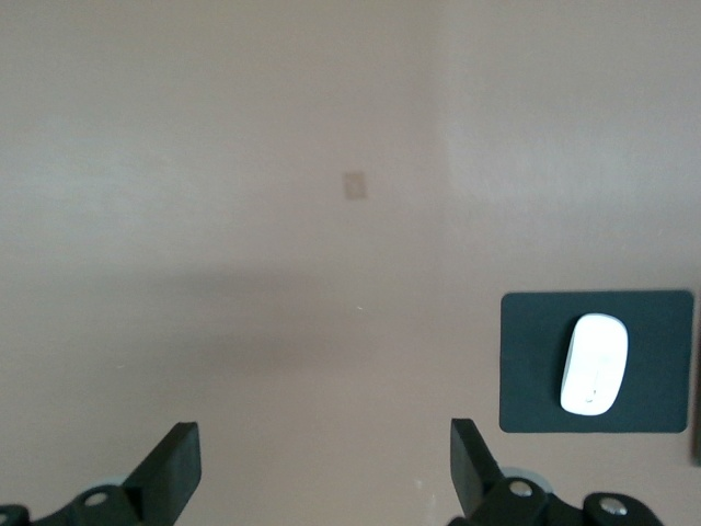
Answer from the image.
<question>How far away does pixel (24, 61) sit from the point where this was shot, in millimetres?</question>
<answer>461 millimetres.</answer>
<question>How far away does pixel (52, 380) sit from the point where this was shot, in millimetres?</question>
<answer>507 millimetres.</answer>
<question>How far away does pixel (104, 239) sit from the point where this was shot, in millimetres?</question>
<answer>482 millimetres.</answer>
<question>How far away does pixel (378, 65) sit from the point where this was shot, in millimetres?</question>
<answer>443 millimetres.</answer>
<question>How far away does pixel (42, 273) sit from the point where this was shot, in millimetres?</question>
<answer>491 millimetres.</answer>
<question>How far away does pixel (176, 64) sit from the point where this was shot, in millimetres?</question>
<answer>453 millimetres.</answer>
